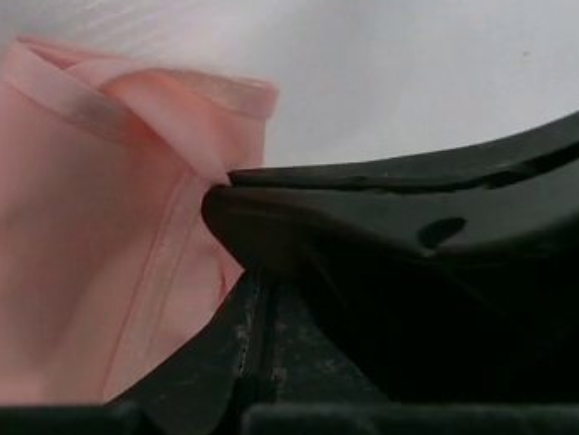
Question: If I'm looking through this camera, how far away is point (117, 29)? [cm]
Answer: 17.3 cm

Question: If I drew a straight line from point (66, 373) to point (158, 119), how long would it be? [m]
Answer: 0.071 m

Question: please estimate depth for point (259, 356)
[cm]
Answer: 9.6 cm

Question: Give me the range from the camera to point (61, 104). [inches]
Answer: 5.9 in

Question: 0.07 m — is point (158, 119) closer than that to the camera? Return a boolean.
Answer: false

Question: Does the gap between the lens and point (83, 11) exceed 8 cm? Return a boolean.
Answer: true

